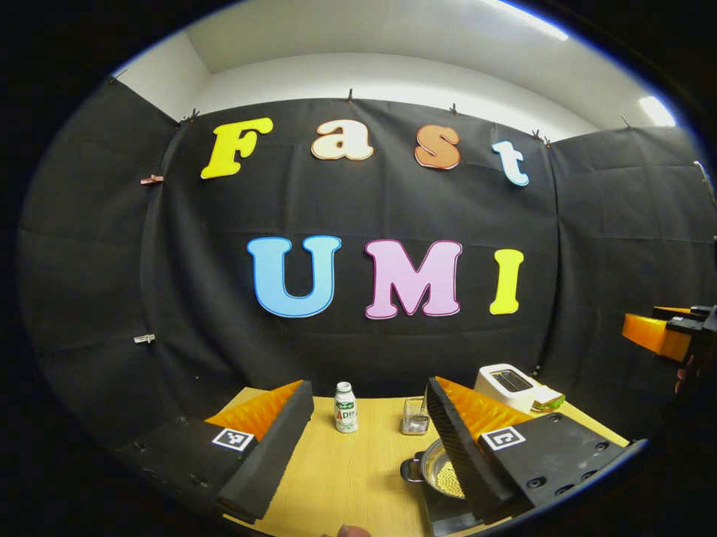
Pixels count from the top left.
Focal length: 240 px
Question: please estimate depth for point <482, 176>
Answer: 82.2 centimeters from the camera.

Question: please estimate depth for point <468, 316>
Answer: 80.6 centimeters from the camera.

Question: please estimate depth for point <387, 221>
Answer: 80.9 centimeters from the camera.

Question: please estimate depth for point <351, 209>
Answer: 80.5 centimeters from the camera.

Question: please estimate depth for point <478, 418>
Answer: 7.8 centimeters from the camera.

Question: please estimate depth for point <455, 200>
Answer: 81.6 centimeters from the camera.

